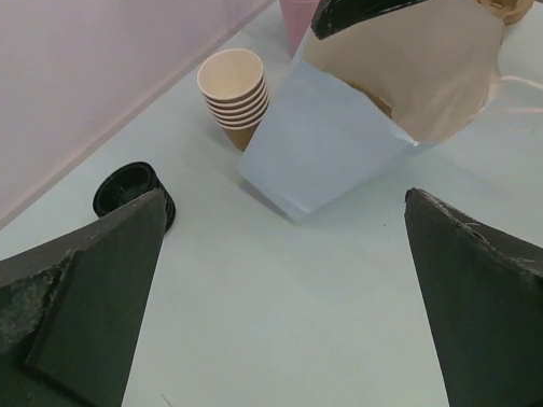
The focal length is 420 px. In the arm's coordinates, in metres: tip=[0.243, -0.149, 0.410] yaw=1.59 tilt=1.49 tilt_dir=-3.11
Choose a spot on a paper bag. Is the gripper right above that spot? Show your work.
Paper bag: at (314, 154)
Where the gripper would land: (343, 367)
Error right in the picture ≈ -0.007 m
Error up in the picture ≈ 0.179 m
Picture right, in the arm's axes = (cos(yaw), sin(yaw)) = (cos(1.59), sin(1.59)) = (-0.019, 1.000)
Picture up, in the arm's axes = (-sin(yaw), cos(yaw)) = (-1.000, -0.019)
Move = error right * picture right + error up * picture up = -0.007 * (-0.019, 1.000) + 0.179 * (-1.000, -0.019) = (-0.179, -0.010) m
Goal = tip + move = (0.243, -0.149) + (-0.179, -0.010) = (0.064, -0.159) m
Length of the move = sqrt((-0.179)^2 + (-0.010)^2) = 0.179 m
Lined up (within 0.02 m)? 0.179 >= 0.02, so no
